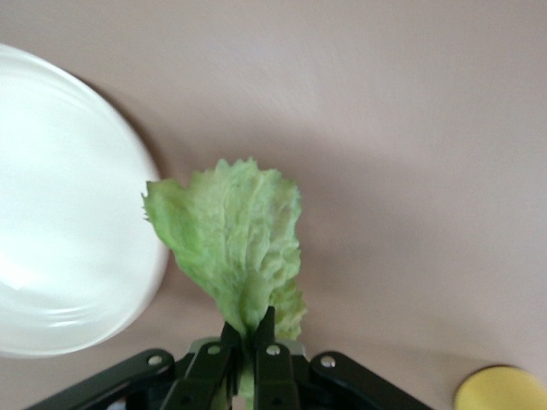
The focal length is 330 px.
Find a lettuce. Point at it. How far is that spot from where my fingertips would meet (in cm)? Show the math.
Where the fingertips would meet: pixel (253, 326), depth ≈ 16.4 cm
Lettuce: pixel (226, 225), depth ≈ 13.5 cm
Forward = object depth − fingertip depth = 13.5 − 16.4 = -2.9 cm
Right of the fingertips ≈ -0.9 cm
Down from the fingertips ≈ -5.2 cm
Straight-line distance = √(forward² + right² + down²) = √((-2.9)² + (-0.9)² + (-5.2)²) = 6.0 cm
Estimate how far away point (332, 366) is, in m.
0.106
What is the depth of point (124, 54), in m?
0.207
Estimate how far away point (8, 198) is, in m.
0.227
